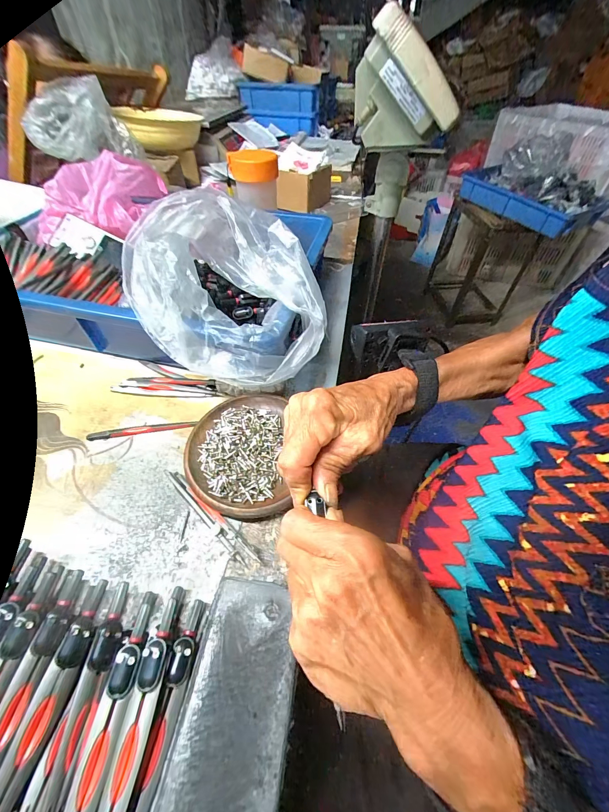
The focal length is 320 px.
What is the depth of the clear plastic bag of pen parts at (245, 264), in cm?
31.2
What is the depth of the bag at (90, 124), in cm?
56.5
